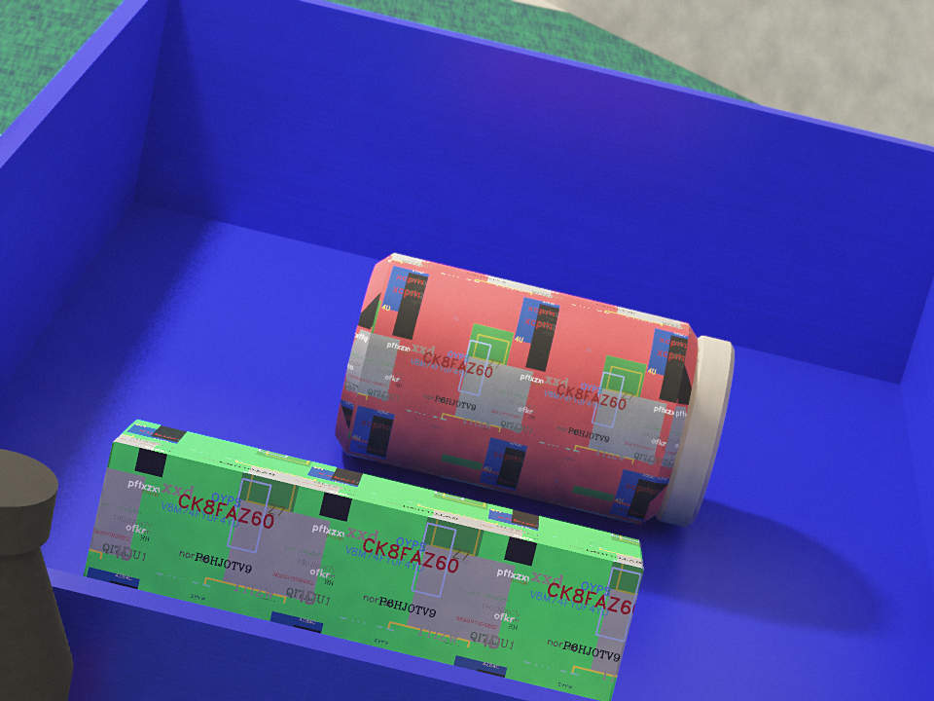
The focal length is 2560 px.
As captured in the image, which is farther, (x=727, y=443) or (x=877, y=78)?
(x=877, y=78)

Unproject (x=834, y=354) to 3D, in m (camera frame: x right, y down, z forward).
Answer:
(0.178, 0.002, 1.237)

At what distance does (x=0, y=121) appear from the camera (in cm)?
404.1

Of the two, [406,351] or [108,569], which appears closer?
[108,569]

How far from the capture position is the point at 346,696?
654mm

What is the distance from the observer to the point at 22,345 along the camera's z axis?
1040 millimetres

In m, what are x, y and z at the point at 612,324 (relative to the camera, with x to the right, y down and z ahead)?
(0.057, -0.010, 1.001)

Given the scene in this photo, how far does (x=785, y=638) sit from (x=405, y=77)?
0.367 meters

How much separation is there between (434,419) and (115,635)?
34.7 centimetres

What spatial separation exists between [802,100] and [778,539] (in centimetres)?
403.5

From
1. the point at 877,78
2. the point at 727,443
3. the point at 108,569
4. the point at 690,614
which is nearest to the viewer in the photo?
the point at 108,569

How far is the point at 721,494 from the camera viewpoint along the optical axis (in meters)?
1.077

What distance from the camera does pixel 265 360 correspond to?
1102mm

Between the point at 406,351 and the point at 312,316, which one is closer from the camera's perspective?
the point at 406,351

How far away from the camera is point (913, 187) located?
1.202 m

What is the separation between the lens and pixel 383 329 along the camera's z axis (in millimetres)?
986

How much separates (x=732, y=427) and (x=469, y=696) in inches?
20.15

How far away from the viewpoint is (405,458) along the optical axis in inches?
39.64

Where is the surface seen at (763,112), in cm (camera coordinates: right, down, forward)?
(13.8, -11.1, 119.6)

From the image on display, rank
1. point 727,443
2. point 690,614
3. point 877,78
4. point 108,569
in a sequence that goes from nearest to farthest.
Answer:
point 108,569, point 690,614, point 727,443, point 877,78

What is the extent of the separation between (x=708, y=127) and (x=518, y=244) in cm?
10.8

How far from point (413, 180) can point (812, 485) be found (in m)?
0.253

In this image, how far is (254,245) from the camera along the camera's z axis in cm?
122.3
